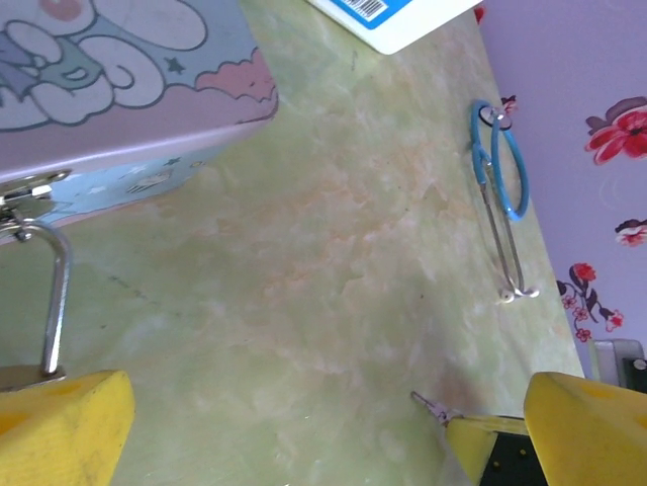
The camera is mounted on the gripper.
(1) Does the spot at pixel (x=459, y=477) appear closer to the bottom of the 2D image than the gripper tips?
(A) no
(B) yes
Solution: B
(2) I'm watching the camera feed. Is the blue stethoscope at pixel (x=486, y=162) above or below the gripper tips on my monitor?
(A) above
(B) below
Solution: A
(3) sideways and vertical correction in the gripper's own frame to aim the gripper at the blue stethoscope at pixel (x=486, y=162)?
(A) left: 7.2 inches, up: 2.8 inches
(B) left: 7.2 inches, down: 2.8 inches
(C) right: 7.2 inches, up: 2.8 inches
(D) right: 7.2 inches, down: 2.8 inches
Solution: D
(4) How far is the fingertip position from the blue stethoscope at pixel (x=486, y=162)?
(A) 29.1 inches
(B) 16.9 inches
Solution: B
